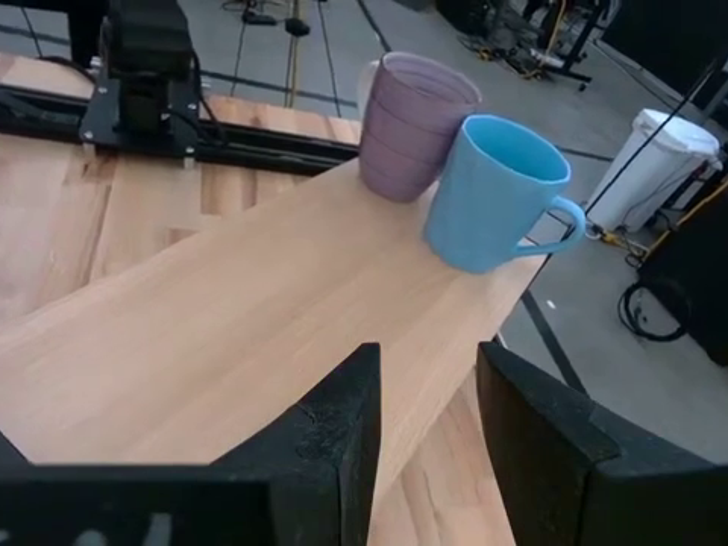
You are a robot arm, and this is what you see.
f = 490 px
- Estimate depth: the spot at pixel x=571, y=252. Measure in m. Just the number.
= 2.34
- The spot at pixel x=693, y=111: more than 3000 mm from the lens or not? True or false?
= True.
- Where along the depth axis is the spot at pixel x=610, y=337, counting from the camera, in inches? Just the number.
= 77
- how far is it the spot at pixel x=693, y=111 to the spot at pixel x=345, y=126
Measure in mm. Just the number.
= 4097
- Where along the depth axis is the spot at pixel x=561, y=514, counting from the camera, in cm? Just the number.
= 7
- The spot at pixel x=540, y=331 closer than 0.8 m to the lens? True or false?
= False.
